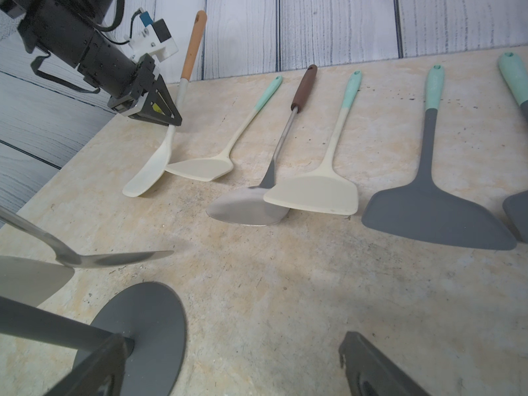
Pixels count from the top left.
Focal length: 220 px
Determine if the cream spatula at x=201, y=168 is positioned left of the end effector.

yes

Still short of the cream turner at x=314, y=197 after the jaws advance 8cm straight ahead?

yes

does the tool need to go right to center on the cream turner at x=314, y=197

yes

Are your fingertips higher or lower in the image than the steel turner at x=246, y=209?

lower

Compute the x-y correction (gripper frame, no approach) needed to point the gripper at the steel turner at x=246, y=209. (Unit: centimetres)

0.9cm to the right; 2.9cm down

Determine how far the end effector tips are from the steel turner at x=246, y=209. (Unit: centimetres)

17.8cm

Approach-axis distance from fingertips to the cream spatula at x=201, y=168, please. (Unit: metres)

0.256m

